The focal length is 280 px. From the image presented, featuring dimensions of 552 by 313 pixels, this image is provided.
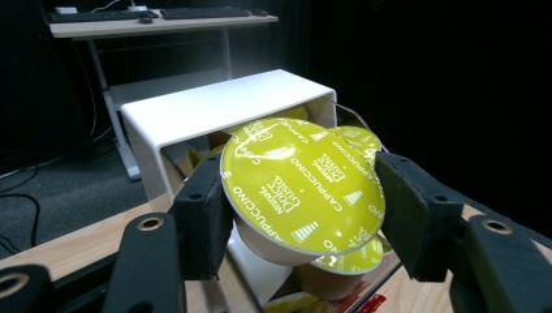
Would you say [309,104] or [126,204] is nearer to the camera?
[309,104]

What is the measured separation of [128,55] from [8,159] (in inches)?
34.42

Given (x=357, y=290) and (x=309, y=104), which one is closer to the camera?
(x=357, y=290)

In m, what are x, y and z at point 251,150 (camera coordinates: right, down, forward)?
(-0.007, -0.002, 0.080)

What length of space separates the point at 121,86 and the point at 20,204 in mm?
739

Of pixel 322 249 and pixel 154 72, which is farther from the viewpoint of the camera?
pixel 154 72

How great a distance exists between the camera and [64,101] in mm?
1275

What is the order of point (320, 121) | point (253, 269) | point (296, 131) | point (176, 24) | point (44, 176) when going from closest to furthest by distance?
point (296, 131)
point (253, 269)
point (320, 121)
point (176, 24)
point (44, 176)

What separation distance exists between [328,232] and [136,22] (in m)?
1.447

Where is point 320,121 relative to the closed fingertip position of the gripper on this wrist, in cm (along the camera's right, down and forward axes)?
(2.7, -3.6, 11.7)

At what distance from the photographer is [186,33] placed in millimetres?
1705

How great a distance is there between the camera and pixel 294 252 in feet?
0.214

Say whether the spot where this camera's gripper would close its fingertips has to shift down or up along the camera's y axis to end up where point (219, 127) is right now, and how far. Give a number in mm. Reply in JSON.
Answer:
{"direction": "up", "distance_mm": 24}

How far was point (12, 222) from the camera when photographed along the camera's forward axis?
3.996ft

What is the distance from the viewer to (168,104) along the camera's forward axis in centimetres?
18.2

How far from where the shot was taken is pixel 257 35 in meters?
1.910

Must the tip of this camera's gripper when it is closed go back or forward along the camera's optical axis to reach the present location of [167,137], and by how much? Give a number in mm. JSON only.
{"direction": "forward", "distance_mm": 35}

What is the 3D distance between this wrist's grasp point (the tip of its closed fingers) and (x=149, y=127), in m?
0.095

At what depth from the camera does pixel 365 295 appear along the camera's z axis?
135 millimetres

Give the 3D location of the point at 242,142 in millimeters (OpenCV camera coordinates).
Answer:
(-10, -4, 82)

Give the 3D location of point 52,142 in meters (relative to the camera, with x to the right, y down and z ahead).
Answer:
(-1.121, -0.070, 1.405)

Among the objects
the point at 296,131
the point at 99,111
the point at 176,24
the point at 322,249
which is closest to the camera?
the point at 322,249

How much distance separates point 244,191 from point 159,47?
188.9 centimetres

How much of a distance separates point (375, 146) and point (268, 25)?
1938 millimetres

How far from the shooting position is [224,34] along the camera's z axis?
5.654 feet

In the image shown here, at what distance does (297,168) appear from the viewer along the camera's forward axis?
78 mm

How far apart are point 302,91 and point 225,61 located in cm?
175.0
